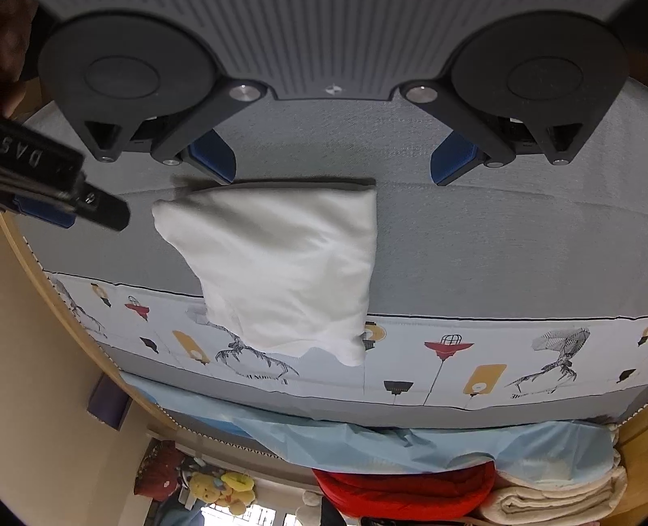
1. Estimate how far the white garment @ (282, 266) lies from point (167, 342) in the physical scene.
49.1 centimetres
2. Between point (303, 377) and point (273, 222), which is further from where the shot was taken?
point (303, 377)
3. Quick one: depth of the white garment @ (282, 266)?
32.8 centimetres
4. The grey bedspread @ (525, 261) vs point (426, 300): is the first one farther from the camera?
no
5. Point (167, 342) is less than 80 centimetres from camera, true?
yes
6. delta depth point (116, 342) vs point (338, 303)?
38.7 centimetres
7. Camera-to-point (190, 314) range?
51.2 centimetres
